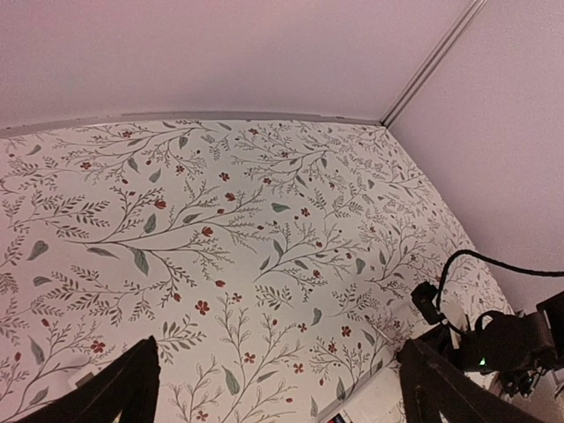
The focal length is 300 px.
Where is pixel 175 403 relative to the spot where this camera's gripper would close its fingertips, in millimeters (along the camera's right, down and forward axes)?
(-105, 146, 154)

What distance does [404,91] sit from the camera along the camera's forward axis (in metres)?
0.83

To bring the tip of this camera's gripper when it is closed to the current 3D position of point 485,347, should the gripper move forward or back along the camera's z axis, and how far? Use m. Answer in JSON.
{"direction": "forward", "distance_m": 0.135}

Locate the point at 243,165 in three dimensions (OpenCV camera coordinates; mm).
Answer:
(-59, -70, 497)

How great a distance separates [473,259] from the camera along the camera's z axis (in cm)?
65.3

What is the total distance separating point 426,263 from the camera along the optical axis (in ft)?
1.81

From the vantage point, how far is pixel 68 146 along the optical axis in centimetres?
36.5

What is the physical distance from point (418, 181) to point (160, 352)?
72.4 centimetres

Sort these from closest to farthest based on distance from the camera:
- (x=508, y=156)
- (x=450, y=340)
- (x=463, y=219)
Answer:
(x=450, y=340), (x=508, y=156), (x=463, y=219)

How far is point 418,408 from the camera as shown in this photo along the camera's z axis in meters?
0.08

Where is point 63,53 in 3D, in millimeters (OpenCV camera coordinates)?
(-309, -220, 314)

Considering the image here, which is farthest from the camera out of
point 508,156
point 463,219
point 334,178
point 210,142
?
point 463,219

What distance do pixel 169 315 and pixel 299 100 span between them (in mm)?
539

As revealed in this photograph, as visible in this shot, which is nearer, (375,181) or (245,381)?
(245,381)

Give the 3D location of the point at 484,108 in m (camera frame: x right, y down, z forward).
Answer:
(0.562, -0.270, 0.663)

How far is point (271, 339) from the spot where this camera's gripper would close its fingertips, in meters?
0.27

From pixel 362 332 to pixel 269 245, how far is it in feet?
0.61

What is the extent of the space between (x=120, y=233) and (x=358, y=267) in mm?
354

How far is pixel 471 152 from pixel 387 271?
1.639 feet

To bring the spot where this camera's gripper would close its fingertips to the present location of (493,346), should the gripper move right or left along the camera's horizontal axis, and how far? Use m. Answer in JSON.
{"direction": "right", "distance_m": 0.210}

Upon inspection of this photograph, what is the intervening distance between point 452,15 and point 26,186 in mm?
996

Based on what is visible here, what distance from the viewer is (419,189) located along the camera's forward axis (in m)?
0.72

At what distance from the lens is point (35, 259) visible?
10.30 inches

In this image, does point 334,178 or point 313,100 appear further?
point 313,100

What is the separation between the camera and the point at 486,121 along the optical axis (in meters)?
0.67

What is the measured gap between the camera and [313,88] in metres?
0.65
